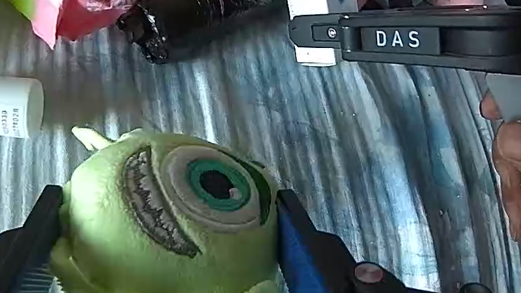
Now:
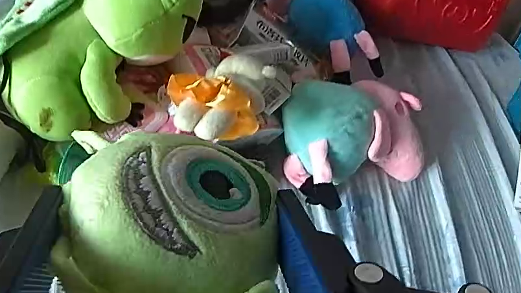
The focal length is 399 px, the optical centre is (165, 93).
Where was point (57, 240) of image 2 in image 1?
on the gripper
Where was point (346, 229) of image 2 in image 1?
[419, 71]
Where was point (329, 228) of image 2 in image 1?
[403, 66]
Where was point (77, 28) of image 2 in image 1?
out of view
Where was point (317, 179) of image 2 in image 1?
out of view
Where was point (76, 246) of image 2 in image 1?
on the gripper
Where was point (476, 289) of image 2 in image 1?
on the gripper
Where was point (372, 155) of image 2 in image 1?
out of view
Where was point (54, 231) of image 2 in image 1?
on the gripper
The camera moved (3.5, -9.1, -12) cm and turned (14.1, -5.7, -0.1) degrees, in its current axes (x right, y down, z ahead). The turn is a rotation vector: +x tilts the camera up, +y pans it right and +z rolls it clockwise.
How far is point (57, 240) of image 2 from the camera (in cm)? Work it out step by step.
Same point in image 1: it moves with the camera, so can't triangulate
Estimated depth ≈ 9.8 cm
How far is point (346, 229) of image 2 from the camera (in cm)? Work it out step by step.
Same point in image 1: (419, 71)
Lens distortion: too large to triangulate
Estimated depth ≈ 35.1 cm
